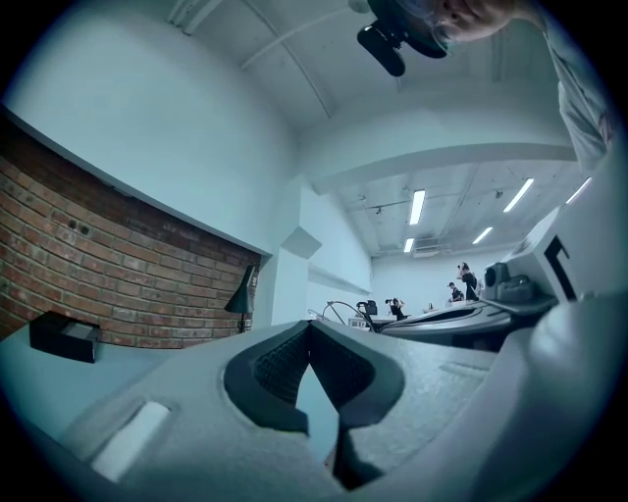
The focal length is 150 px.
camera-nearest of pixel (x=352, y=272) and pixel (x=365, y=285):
pixel (x=352, y=272)
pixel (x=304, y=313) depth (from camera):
1.23 m
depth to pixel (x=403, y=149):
0.93 m
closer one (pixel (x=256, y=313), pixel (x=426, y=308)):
pixel (x=256, y=313)
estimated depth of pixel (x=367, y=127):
1.16 m
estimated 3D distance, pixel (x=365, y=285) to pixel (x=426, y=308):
2.81 m
